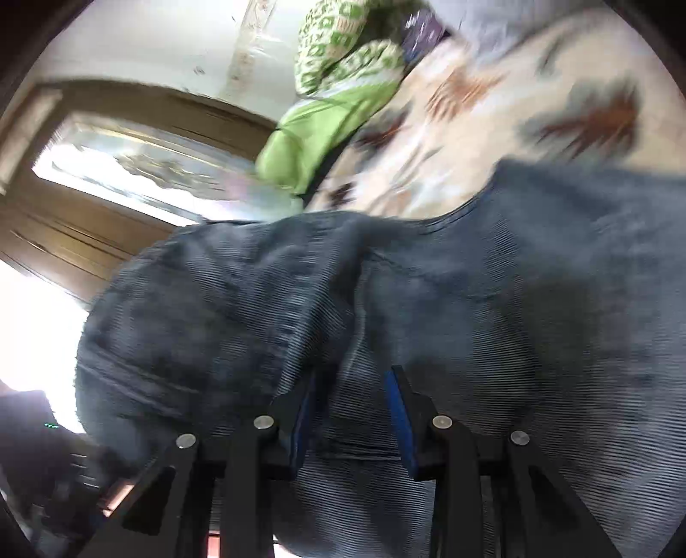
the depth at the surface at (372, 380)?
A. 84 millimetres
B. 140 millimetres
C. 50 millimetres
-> B
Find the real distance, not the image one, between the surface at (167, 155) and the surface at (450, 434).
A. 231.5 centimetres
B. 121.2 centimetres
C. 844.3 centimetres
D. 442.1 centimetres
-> B
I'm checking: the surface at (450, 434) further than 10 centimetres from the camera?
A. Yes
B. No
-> B
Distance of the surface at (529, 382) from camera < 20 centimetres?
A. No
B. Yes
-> B
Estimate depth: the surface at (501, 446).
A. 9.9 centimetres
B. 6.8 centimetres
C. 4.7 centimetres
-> B
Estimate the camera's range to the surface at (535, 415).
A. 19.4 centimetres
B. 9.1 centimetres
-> B
